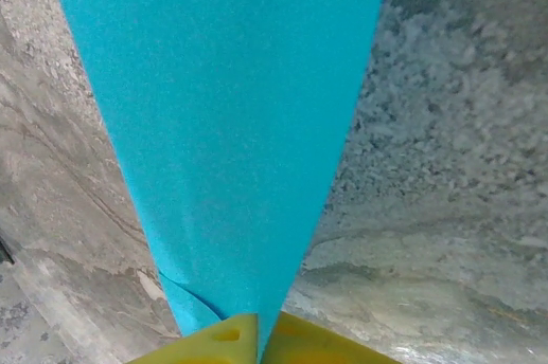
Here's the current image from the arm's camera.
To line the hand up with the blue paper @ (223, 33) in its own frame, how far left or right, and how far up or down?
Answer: 0.6 cm to the left, 6.4 cm up.
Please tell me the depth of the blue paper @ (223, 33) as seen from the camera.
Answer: 7.3 cm.
